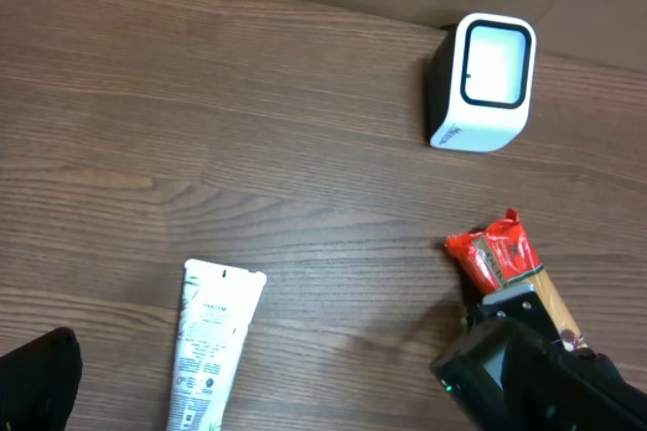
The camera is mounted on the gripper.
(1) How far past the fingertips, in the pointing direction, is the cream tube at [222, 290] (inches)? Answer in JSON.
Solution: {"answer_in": 9.0}
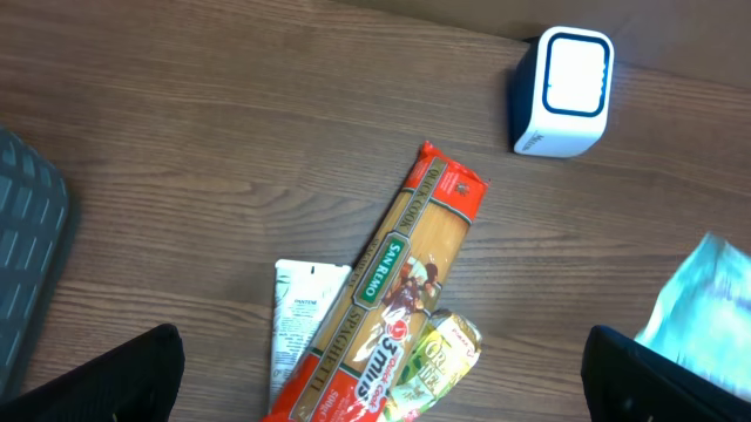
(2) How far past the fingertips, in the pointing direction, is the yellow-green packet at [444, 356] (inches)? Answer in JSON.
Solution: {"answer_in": 7.0}
